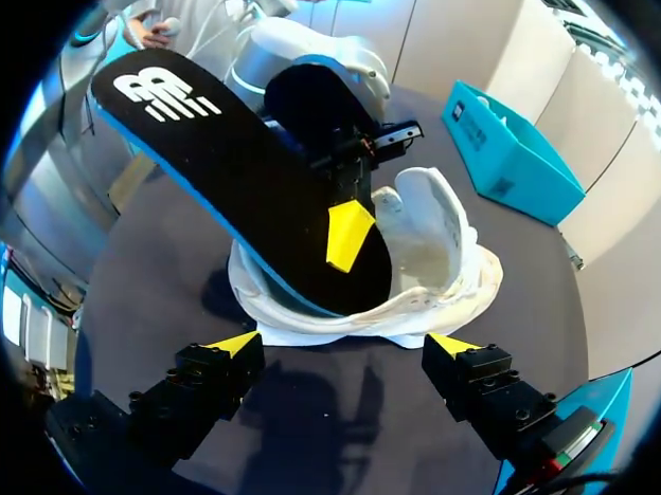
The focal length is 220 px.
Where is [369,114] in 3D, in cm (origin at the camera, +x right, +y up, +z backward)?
(2.9, 10.5, -15.2)

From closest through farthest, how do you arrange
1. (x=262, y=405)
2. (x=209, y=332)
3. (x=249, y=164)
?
(x=249, y=164) < (x=262, y=405) < (x=209, y=332)

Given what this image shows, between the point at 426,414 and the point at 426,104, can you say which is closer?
the point at 426,414

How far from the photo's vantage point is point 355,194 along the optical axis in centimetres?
13.2

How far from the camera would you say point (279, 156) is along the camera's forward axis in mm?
109

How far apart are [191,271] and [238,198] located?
0.657 feet

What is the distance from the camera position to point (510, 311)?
235 millimetres

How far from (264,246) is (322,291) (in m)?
0.043

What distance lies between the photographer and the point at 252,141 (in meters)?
0.095

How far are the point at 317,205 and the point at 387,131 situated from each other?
0.082 meters

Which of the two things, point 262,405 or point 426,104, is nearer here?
point 262,405

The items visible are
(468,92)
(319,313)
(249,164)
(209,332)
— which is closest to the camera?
(249,164)

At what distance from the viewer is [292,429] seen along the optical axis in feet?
0.517

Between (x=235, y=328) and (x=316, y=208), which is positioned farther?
(x=235, y=328)

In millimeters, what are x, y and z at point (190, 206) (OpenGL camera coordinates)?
(-208, 61, -279)

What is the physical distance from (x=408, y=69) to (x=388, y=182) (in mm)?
1614

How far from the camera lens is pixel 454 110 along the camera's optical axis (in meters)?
0.442

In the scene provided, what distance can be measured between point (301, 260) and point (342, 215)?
1.54 inches

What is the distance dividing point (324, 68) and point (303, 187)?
0.092 metres

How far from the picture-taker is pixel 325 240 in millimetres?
129

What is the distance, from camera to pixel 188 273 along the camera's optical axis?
22.9 cm

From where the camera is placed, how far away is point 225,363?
7.2 cm

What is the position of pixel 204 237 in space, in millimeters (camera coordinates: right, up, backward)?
(-162, 14, -256)
